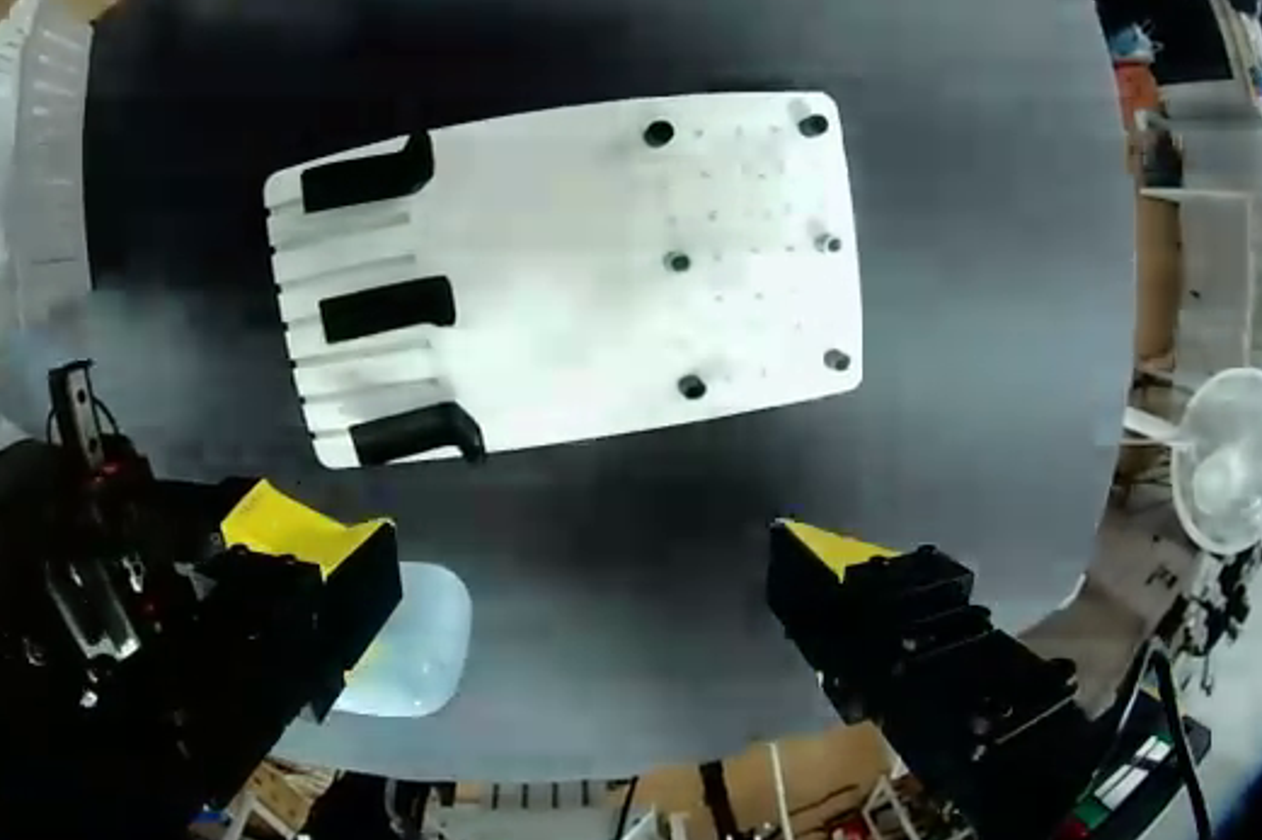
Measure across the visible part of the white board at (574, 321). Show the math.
Physical span ≈ 15.7 cm
Opposite edges: (545, 113), (591, 436)
Apparent span = √((591 - 545)² + (436 - 113)²) = 326 px
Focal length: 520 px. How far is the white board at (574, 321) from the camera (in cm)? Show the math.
Depth = focal length · physical span / apparent span = 520 · 15.7 / 326 = 25.0 cm
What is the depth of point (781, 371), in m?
0.251
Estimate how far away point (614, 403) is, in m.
0.248
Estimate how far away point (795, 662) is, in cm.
30.4
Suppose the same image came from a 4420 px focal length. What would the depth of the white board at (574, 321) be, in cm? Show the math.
Depth = focal length · physical span / apparent span = 4420 · 15.7 / 326 = 212.9 cm
